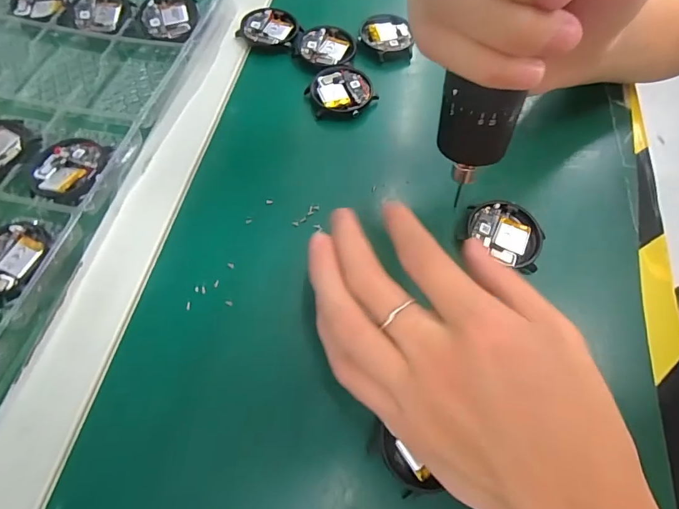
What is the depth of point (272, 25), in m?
0.318
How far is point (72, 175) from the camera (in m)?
0.245
